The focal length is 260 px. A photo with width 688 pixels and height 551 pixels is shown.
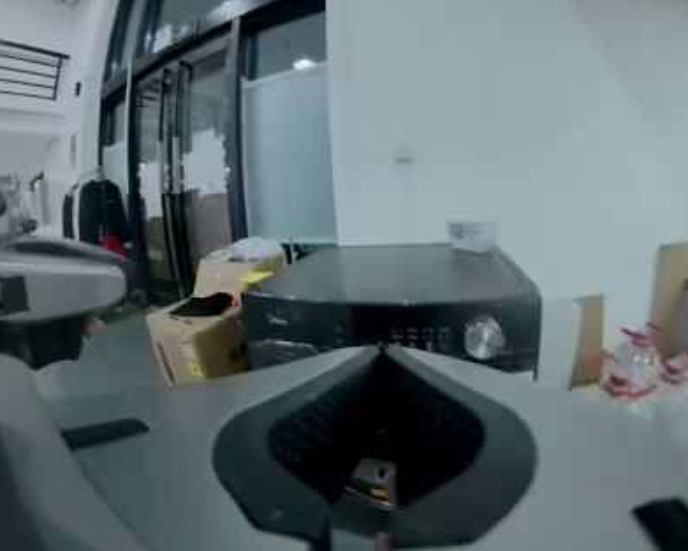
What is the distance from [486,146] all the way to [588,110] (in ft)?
1.911

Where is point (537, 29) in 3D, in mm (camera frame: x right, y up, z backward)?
(925, 1187, -728)

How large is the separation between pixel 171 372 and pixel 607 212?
7.939 ft

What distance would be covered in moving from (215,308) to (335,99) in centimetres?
133.2

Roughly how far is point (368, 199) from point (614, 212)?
4.260 feet

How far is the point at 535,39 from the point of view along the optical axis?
2.476 ft

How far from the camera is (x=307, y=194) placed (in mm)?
1855

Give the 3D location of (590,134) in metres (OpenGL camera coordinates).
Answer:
(1.174, 0.632, -0.818)

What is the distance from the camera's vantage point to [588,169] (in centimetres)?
87.8

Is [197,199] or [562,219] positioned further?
[197,199]

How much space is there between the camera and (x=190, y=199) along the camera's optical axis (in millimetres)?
2281

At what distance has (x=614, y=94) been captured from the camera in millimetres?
688

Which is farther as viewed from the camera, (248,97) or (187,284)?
(187,284)

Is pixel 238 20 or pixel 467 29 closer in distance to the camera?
pixel 467 29

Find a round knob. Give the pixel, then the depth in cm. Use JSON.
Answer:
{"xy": [484, 337], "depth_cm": 39.3}

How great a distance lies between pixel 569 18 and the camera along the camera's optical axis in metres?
0.633

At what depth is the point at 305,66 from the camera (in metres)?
1.598

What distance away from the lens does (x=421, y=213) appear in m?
1.261
